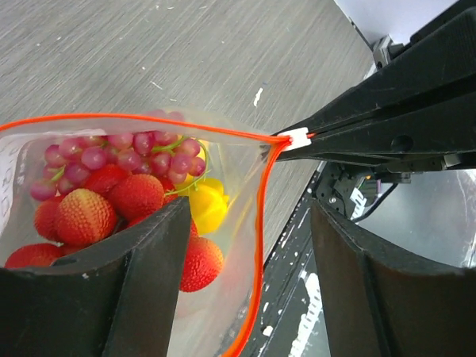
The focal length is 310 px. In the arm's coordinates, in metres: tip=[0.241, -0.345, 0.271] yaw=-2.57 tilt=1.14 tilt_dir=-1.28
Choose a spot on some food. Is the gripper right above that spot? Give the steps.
Food: pixel (203, 263)
Where the gripper would land: (140, 214)
Gap right in the picture ≈ 0.013 m
Gap up in the picture ≈ -0.038 m
Picture right, in the arm's axes = (cos(yaw), sin(yaw)) = (cos(-2.57), sin(-2.57)) = (-0.841, -0.541)
Picture up, in the arm's axes = (-sin(yaw), cos(yaw)) = (0.541, -0.841)
Move = gap right × picture right + gap up × picture up = 0.013 × (-0.841, -0.541) + (-0.038) × (0.541, -0.841) = (-0.031, 0.025) m
Goal = tip + move = (0.241, -0.345) + (-0.031, 0.025) = (0.210, -0.320) m
Length of the move = √((-0.031)² + 0.025²) = 0.040 m
Lined up (within 0.02 m)? 0.040 ≥ 0.02, so no
